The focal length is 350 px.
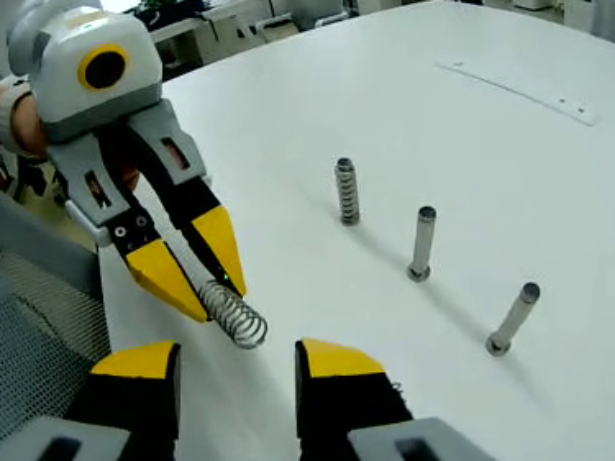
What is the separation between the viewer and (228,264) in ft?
0.564

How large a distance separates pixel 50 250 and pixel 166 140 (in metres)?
0.201

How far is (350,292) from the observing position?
9.82 inches

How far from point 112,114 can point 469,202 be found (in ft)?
0.959

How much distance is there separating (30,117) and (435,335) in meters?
0.316

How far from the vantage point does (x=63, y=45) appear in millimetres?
116

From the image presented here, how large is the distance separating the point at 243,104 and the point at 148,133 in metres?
0.371

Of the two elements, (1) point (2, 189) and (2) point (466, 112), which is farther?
(1) point (2, 189)

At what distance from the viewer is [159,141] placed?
185mm

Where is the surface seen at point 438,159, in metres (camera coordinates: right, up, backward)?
(0.140, 0.069, -0.342)

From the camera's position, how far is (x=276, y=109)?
0.490 metres

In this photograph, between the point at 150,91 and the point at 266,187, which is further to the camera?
the point at 266,187

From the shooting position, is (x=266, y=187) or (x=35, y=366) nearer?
(x=35, y=366)

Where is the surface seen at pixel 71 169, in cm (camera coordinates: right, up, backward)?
(-13.0, 3.1, -15.7)

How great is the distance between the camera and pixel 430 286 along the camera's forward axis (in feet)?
0.789

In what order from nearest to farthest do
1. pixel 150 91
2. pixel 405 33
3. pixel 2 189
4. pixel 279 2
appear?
pixel 150 91, pixel 405 33, pixel 2 189, pixel 279 2

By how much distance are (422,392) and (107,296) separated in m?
0.264

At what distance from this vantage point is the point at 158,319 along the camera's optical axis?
0.249 meters

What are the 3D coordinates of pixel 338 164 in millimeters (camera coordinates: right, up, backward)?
(24, 49, -260)

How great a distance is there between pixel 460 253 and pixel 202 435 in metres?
0.222

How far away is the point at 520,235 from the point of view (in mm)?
254

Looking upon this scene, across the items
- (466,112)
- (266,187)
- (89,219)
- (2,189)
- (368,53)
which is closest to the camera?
(89,219)

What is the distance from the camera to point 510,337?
0.595 feet
